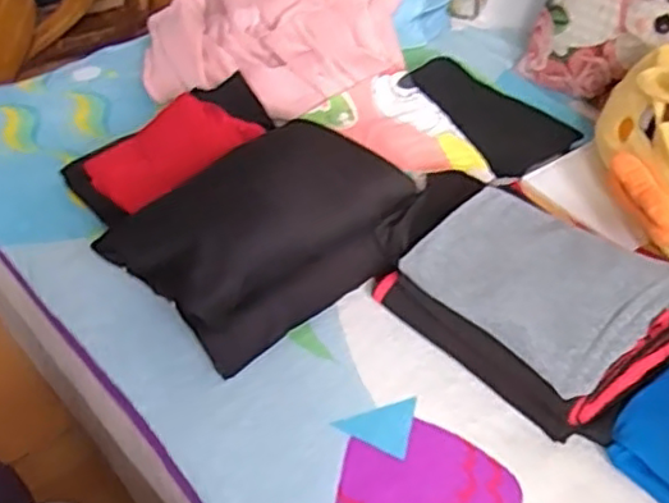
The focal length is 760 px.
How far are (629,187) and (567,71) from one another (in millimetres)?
343

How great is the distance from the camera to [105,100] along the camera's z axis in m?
1.140

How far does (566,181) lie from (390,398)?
438mm

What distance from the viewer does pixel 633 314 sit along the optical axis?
66.7cm

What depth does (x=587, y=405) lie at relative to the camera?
0.699 metres

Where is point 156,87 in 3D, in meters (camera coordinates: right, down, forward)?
(-0.262, -0.241, 1.117)

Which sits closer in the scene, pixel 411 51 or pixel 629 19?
pixel 629 19

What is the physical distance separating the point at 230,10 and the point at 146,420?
640 millimetres

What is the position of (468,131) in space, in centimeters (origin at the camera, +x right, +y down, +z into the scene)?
(18.6, -16.7, 105.3)

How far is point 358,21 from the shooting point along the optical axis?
1124 mm

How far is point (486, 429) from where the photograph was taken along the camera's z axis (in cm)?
72.7

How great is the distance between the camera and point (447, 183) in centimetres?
88.1

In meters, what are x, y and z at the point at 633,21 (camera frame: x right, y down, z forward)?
(0.399, -0.307, 1.015)

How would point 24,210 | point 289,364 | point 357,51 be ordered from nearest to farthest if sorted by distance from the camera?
point 289,364 < point 24,210 < point 357,51

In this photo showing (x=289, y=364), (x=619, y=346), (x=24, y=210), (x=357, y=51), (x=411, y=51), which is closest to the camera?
(x=619, y=346)

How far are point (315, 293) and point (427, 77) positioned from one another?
442mm

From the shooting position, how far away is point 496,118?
3.562 feet

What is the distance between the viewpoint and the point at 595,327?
0.674m

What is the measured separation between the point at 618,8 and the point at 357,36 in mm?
360

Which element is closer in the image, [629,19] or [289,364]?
[289,364]

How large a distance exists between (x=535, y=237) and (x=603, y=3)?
1.496ft

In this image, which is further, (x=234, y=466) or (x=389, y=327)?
(x=389, y=327)

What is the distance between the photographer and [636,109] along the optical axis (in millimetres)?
902
